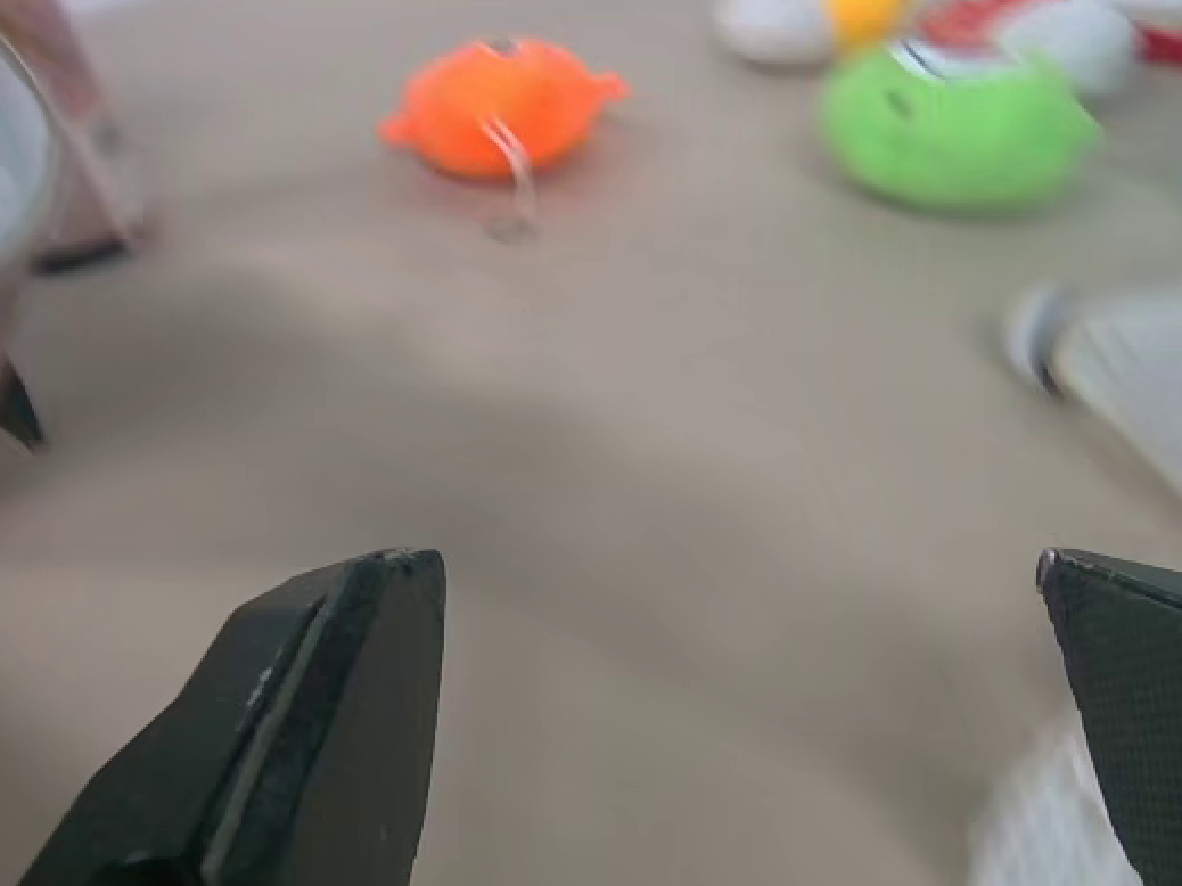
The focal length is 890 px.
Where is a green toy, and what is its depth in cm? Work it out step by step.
Pixel: (930, 128)
Edges: (823, 104), (1080, 154)
Size in pixels = √((1080 - 823)² + (154 - 104)²) = 262 px
Actual size ≈ 9.2 cm
Depth = focal length · actual size / size in pixels = 890 · 9.2 / 262 = 31.3 cm
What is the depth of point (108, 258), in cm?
35.3
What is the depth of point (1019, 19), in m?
0.381
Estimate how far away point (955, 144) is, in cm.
30.0
